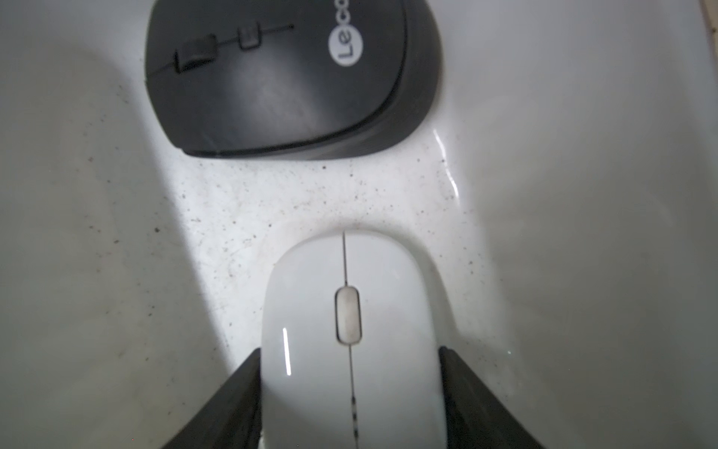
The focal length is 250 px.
Prompt: Order point x=433, y=155 and point x=332, y=138 by distance to the camera: which is closest?
Response: point x=332, y=138

Prompt: point x=263, y=142 vs point x=268, y=177, which is further away
Response: point x=268, y=177

Prompt: the camera and point x=260, y=192 more than 200 millimetres apart? Reply YES or NO.
Response: NO

